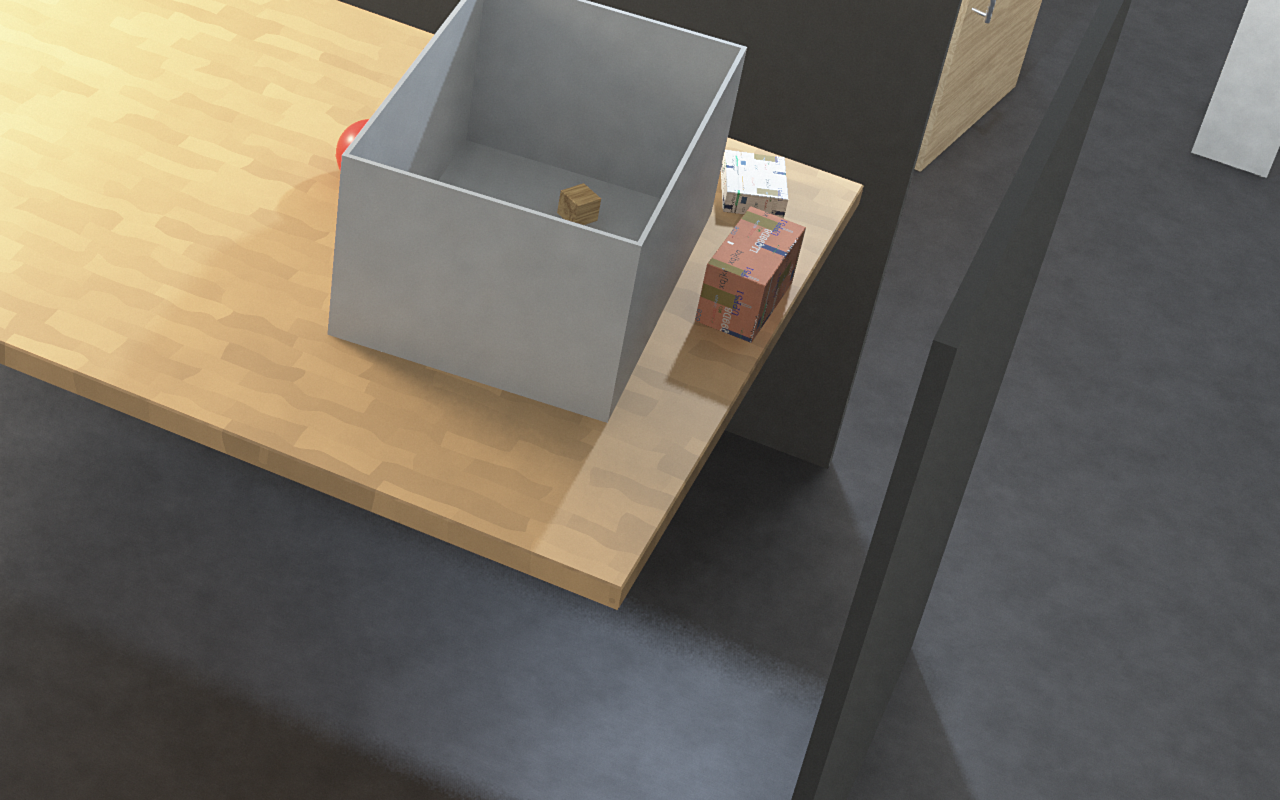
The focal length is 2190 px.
The box @ (749, 274) lies at roughly 2.3 m from the camera.
Looking at point (609, 0) and the cube @ (579, 204), the one further back is point (609, 0).
The real-world distance between the box @ (749, 274) and the cube @ (579, 204) is approximately 0.2 m.
